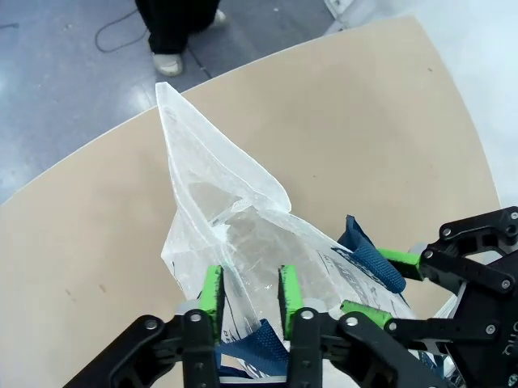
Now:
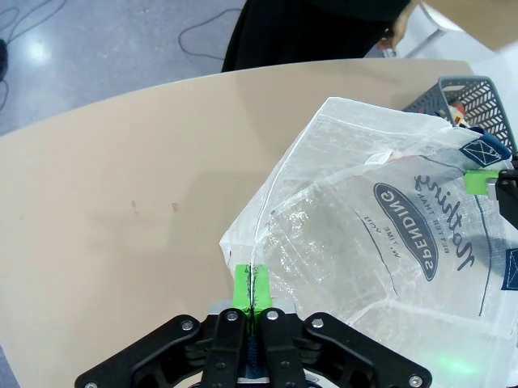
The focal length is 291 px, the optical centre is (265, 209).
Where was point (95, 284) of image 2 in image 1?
[66, 370]
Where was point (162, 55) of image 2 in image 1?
[93, 68]
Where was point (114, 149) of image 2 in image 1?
[35, 246]
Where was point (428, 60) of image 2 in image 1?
[360, 27]
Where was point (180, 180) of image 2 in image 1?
[101, 263]
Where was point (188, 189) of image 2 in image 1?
[111, 270]
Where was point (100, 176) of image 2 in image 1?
[33, 276]
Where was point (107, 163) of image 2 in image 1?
[34, 262]
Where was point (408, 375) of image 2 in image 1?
on the gripper
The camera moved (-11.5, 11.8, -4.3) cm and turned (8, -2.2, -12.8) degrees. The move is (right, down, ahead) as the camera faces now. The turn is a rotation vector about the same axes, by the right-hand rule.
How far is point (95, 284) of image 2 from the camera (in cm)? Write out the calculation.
Match in image 1: (66, 370)
Lens distortion: too large to triangulate
Depth by eye ≈ 36.0 cm
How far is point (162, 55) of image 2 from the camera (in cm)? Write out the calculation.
Match in image 1: (93, 68)
Lens distortion: too large to triangulate
Depth by eye ≈ 139.7 cm
